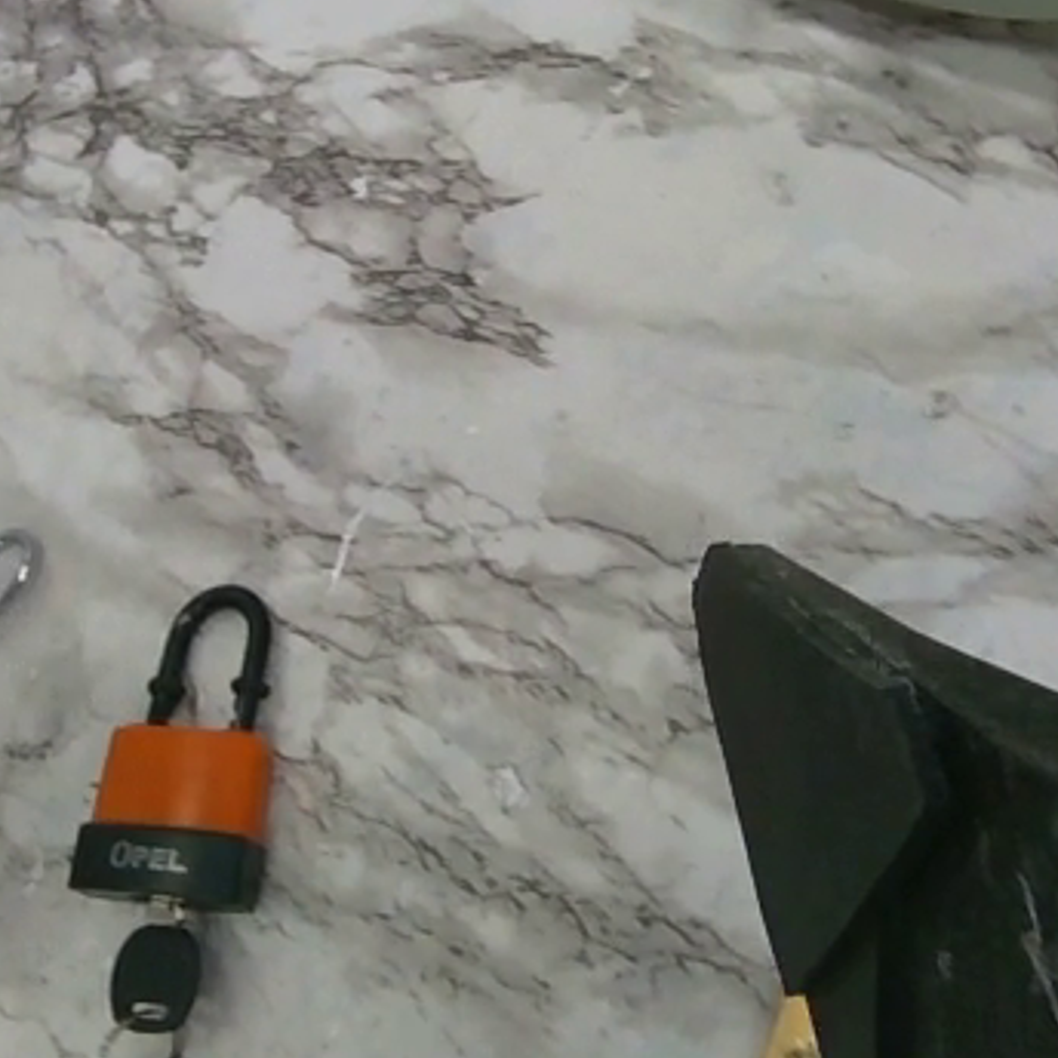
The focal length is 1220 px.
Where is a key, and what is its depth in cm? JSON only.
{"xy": [155, 979], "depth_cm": 28.4}
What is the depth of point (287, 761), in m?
0.314
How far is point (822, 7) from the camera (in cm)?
36.5
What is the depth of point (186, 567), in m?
0.348
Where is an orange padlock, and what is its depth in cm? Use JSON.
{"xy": [176, 835], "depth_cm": 29.0}
